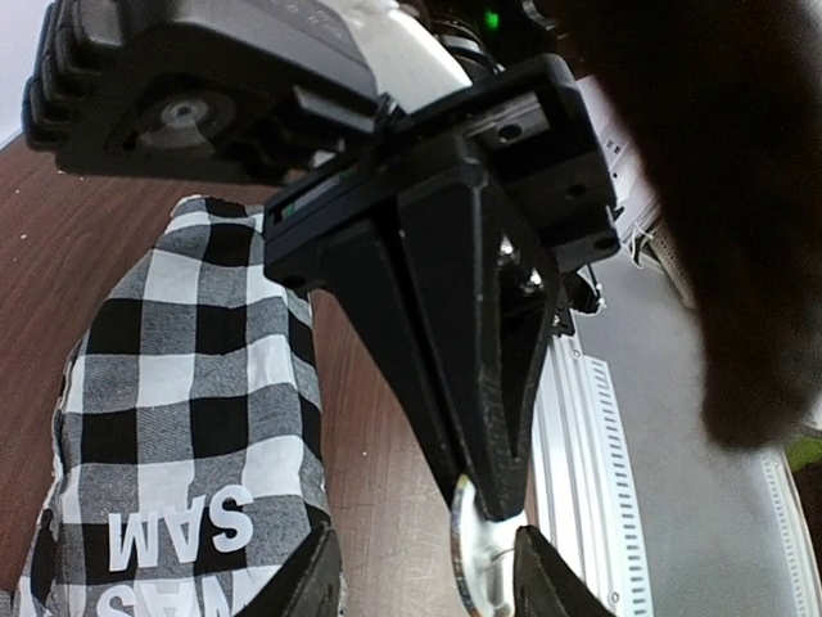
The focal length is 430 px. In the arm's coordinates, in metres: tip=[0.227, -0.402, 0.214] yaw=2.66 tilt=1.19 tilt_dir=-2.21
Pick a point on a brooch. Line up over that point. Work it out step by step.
Brooch: pixel (473, 566)
Going straight down, the gripper lands at: (426, 545)
Error right in the image ≈ 0.006 m
Error up in the image ≈ -0.007 m
Image right, in the arm's axes = (cos(yaw), sin(yaw)) = (cos(2.66), sin(2.66)) = (-0.886, 0.463)
Image up, in the arm's axes = (-sin(yaw), cos(yaw)) = (-0.463, -0.886)
Move = error right · image right + error up · image up = 0.006 · (-0.886, 0.463) + (-0.007) · (-0.463, -0.886) = (-0.002, 0.009) m
Target = tip + move = (0.227, -0.402) + (-0.002, 0.009) = (0.225, -0.393) m
Distance to move = √((-0.002)² + 0.009²) = 0.009 m
Already lined up (within 0.02 m)? 0.009 < 0.02, so yes
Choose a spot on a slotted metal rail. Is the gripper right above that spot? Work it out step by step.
Slotted metal rail: pixel (604, 450)
Going straight down, the gripper lands at: (426, 545)
Error right in the image ≈ 0.275 m
Error up in the image ≈ 0.153 m
Image right, in the arm's axes = (cos(yaw), sin(yaw)) = (cos(2.66), sin(2.66)) = (-0.886, 0.463)
Image up, in the arm's axes = (-sin(yaw), cos(yaw)) = (-0.463, -0.886)
Move = error right · image right + error up · image up = 0.275 · (-0.886, 0.463) + 0.153 · (-0.463, -0.886) = (-0.314, -0.008) m
Target = tip + move = (0.227, -0.402) + (-0.314, -0.008) = (-0.087, -0.410) m
Distance to move = √((-0.314)² + (-0.008)²) = 0.314 m
Lined up (within 0.02 m)? 0.314 ≥ 0.02, so no
